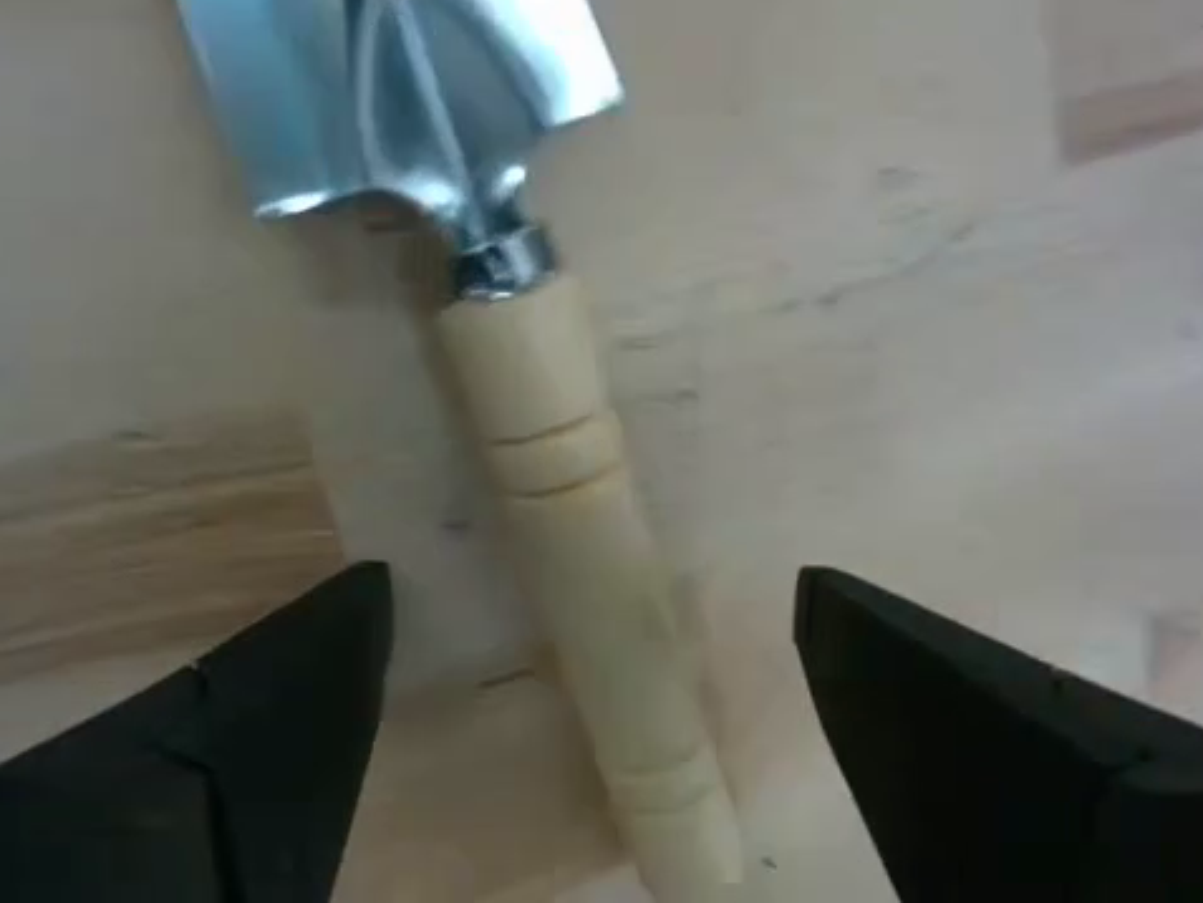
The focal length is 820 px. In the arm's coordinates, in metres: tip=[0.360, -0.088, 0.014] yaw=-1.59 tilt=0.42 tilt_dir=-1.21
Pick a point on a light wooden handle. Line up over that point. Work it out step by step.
Light wooden handle: pixel (576, 576)
Where the gripper would land: (581, 587)
Error right in the image: about -0.001 m
Error up in the image: about 0.001 m
Image right, in the arm's axes = (cos(yaw), sin(yaw)) = (cos(-1.59), sin(-1.59)) = (-0.019, -1.000)
Image up, in the arm's axes = (-sin(yaw), cos(yaw)) = (1.000, -0.019)
Move = error right * image right + error up * image up = -0.001 * (-0.019, -1.000) + 0.001 * (1.000, -0.019) = (0.001, 0.001) m
Goal = tip + move = (0.360, -0.088) + (0.001, 0.001) = (0.361, -0.087) m
Length of the move = sqrt(0.001^2 + 0.001^2) = 0.001 m
Lined up to begin with (within 0.02 m)? 0.001 < 0.02, so yes
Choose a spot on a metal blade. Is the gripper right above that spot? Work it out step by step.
Metal blade: pixel (402, 97)
Where the gripper would land: (581, 587)
Error right in the image: about -0.022 m
Error up in the image: about 0.065 m
Image right, in the arm's axes = (cos(yaw), sin(yaw)) = (cos(-1.59), sin(-1.59)) = (-0.019, -1.000)
Image up, in the arm's axes = (-sin(yaw), cos(yaw)) = (1.000, -0.019)
Move = error right * image right + error up * image up = -0.022 * (-0.019, -1.000) + 0.065 * (1.000, -0.019) = (0.065, 0.021) m
Goal = tip + move = (0.360, -0.088) + (0.065, 0.021) = (0.425, -0.067) m
Length of the move = sqrt(0.065^2 + 0.021^2) = 0.068 m
Lined up (within 0.02 m)? 0.068 >= 0.02, so no
